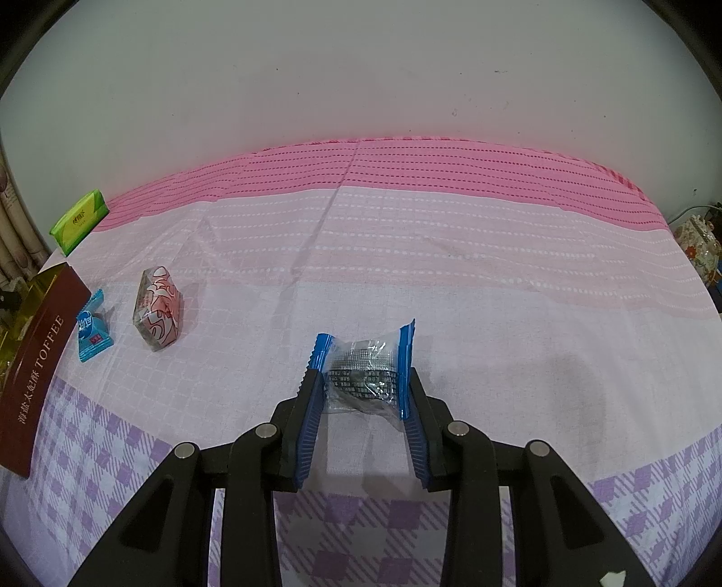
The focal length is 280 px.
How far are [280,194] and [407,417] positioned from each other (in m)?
0.247

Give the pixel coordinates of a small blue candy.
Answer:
[92,328]

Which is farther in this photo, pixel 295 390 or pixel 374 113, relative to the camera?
pixel 374 113

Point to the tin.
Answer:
[33,361]

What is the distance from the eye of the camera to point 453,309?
150 millimetres

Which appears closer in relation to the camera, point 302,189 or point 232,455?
point 232,455

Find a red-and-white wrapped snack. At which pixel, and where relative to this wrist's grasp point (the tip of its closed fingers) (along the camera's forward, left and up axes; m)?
[157,309], offset (0.007, 0.122, 0.036)

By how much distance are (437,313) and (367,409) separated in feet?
0.217

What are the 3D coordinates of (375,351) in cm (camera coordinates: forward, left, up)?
(11.5, -0.7, -1.8)

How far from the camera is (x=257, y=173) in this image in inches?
12.11

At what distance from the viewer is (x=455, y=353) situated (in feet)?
0.434

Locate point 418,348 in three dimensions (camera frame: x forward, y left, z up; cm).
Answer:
(13.7, -3.0, -2.0)

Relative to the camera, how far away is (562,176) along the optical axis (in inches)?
9.91

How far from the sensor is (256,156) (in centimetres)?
33.9

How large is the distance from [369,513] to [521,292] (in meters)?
0.148

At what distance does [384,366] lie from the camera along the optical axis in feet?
0.357

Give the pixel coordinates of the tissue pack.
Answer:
[78, 224]

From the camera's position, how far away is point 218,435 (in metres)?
0.115

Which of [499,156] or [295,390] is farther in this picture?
[499,156]

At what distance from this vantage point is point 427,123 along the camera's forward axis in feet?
1.009

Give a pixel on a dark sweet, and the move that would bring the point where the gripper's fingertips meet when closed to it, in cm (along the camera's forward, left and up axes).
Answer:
(363,366), offset (-1.8, -0.1, 1.3)

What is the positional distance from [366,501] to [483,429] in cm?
5.9
